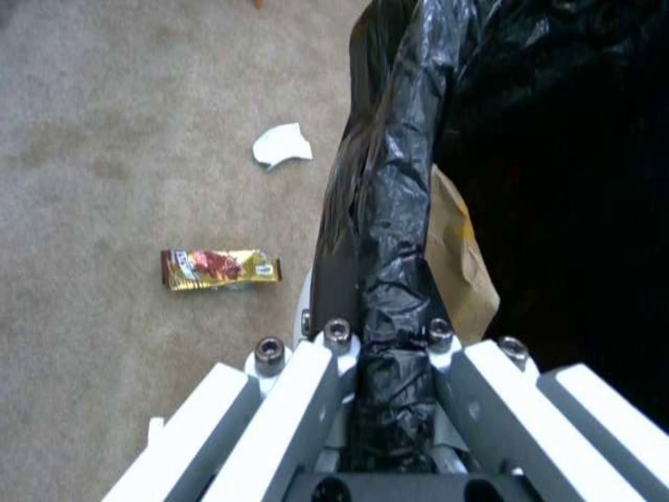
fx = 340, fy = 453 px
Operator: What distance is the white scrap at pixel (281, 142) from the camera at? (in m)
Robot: 0.766
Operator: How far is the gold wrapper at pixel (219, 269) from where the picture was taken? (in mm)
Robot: 584
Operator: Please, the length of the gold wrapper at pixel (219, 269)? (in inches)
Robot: 7.7
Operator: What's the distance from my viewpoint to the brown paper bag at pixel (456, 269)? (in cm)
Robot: 19.9
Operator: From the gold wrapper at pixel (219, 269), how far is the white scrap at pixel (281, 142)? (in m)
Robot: 0.287
